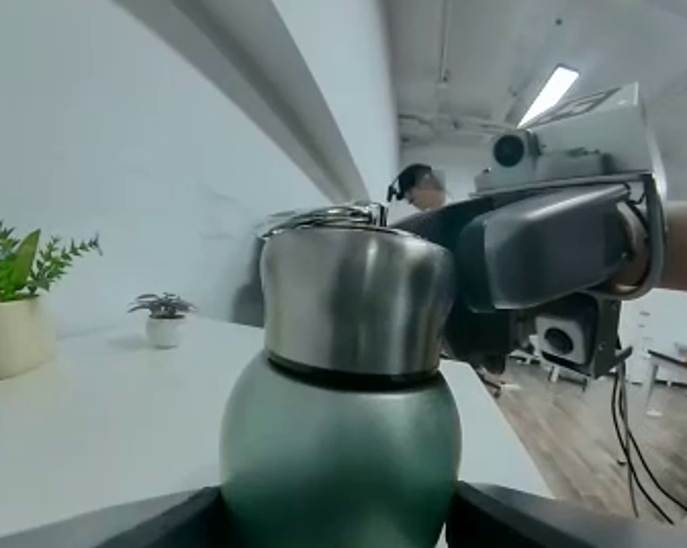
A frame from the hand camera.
### distance camera the steel lid seen at (354, 307)
(Unit: millimetres)
roughly 60 millimeters

### Work out how far the point at (414, 135) is from the camera's viewpoint. (Unit: millimetres)
roughly 4363 millimeters

### Find the real distance, not the image one, between the point at (58, 346) and the steel lid seen at (354, 307). (Unit: millimetres)
roughly 487 millimeters

### In this picture, how far from the camera is the point at (111, 291)? (Unit: millimetres)
roughly 474 millimeters

### How far back from the lens is the point at (191, 432)? (Unit: millimetres)
roughly 203 millimeters

